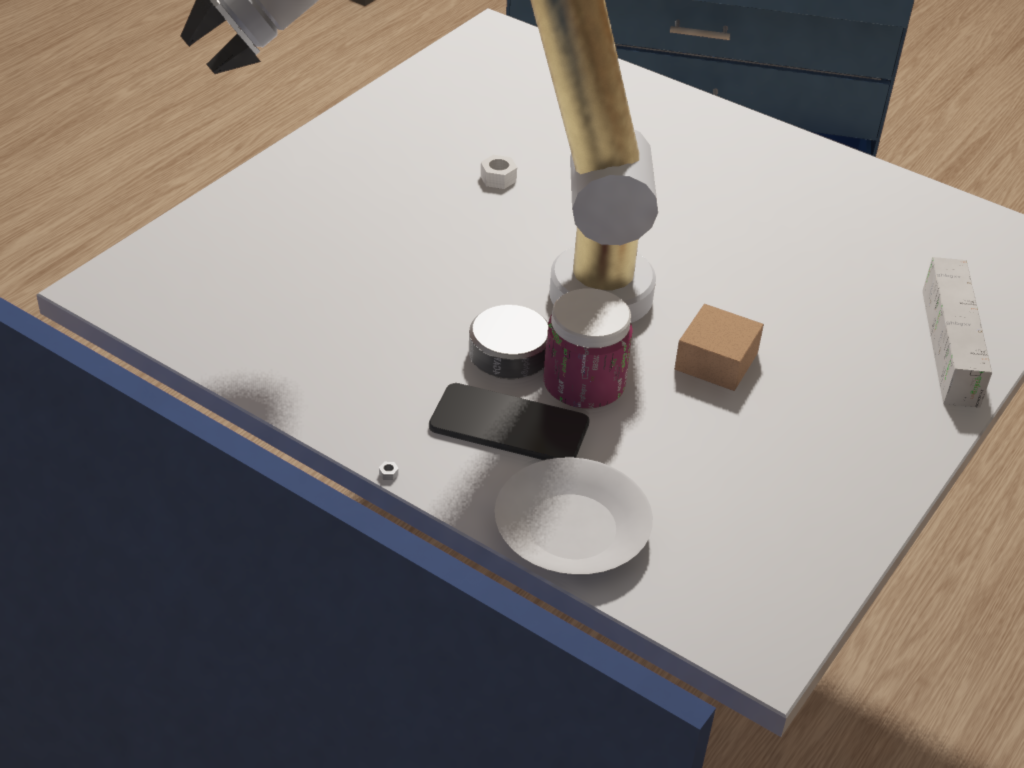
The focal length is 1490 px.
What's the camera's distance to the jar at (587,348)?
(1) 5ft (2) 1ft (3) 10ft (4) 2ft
1
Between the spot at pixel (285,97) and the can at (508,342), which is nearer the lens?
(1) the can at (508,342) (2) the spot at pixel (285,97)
1
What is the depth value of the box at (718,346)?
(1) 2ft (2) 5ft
2
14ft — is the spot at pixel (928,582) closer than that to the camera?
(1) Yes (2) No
1
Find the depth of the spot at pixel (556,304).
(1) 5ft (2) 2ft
1
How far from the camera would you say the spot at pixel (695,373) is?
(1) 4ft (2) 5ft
2
